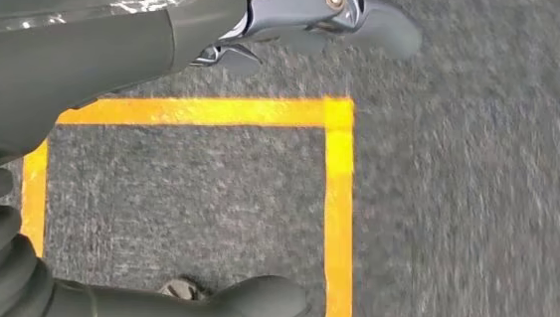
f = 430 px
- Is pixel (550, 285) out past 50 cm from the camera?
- Yep
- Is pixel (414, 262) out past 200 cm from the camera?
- Nope
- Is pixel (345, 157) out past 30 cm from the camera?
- Yep
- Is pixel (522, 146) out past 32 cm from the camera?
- Yep
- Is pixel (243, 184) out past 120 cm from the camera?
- Nope
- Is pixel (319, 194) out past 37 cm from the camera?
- Yep
